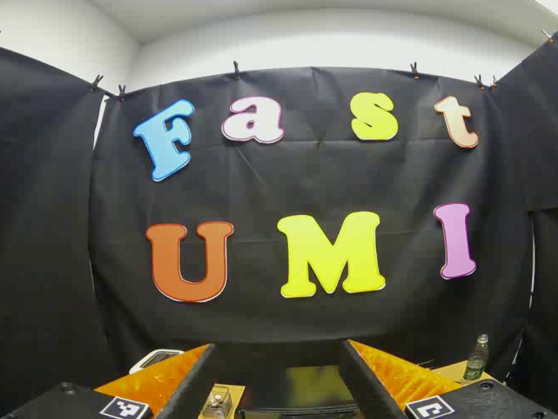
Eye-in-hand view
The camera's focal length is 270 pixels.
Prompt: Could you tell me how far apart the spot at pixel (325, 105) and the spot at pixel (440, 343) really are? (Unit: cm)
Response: 102

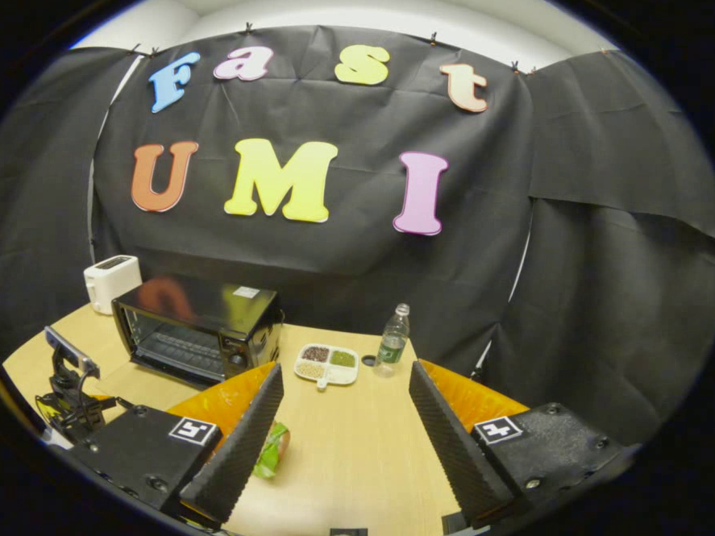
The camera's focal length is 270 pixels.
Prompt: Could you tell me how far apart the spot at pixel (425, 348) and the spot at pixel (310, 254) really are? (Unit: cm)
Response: 57

